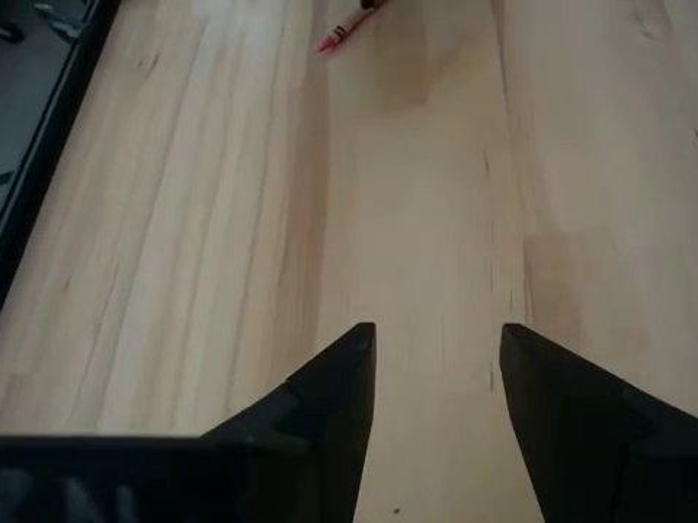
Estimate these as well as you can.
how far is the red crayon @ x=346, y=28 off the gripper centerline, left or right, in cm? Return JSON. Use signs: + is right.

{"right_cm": -5.1}

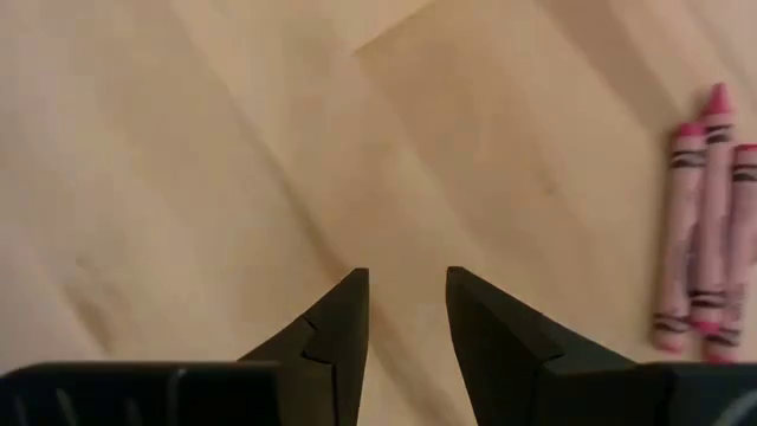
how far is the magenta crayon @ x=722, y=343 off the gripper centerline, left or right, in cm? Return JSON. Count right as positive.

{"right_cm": 11.7}

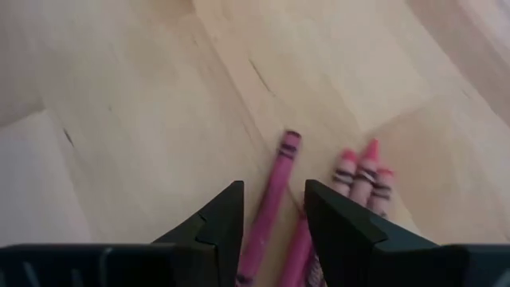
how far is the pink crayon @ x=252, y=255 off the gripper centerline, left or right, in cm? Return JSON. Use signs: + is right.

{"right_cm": -1.1}

